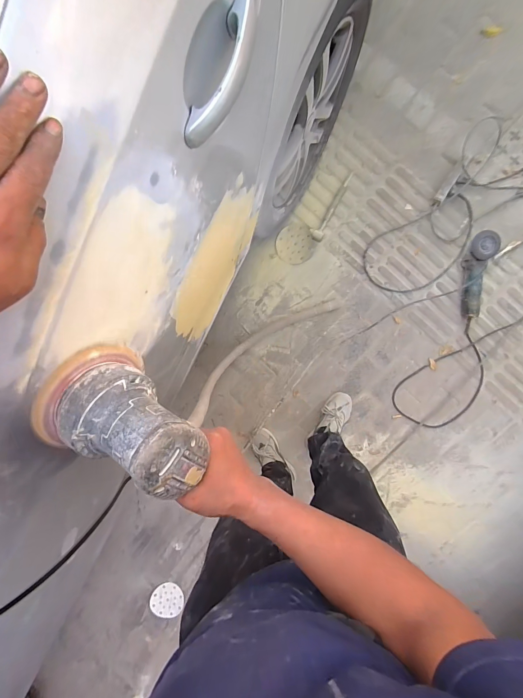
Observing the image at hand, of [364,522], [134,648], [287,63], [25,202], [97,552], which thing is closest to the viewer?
[25,202]

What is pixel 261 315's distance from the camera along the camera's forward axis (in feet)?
4.225

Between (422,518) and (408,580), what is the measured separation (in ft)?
3.919

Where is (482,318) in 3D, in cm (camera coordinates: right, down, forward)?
(85.1, -11.6, 123.7)

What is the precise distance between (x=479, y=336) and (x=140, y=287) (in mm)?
1301

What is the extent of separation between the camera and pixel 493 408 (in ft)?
4.170

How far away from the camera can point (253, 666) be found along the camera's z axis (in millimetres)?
244

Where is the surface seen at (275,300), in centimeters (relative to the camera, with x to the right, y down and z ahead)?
(5.5, -19.5, 127.8)

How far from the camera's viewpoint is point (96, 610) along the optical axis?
1388mm

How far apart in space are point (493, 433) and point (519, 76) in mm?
1299

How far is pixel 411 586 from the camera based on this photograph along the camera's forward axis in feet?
1.118

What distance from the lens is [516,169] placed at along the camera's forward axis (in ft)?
3.791

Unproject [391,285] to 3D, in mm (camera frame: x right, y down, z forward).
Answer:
(497, -245, 1230)

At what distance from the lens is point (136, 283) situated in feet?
1.293

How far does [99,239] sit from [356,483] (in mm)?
713

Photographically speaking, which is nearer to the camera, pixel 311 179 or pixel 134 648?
pixel 311 179

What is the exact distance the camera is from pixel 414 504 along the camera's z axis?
1.335 metres

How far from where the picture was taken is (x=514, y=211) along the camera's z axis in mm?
1162

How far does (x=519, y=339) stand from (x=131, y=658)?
6.737 ft

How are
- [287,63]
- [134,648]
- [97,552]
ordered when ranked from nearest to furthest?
[287,63]
[97,552]
[134,648]

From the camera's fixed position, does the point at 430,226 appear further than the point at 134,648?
No

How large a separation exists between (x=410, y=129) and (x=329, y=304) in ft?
2.277
